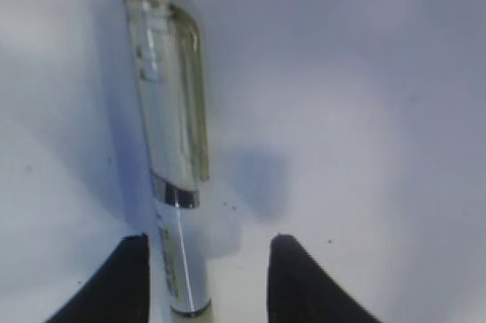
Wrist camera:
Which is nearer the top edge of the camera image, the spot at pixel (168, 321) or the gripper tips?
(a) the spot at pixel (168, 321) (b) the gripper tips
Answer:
b
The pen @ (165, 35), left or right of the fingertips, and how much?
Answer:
1.0 centimeters to the left
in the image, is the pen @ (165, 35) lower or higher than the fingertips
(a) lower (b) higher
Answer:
b
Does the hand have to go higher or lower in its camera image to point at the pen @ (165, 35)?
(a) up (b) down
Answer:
a
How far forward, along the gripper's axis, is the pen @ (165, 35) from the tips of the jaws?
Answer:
0.9 centimeters
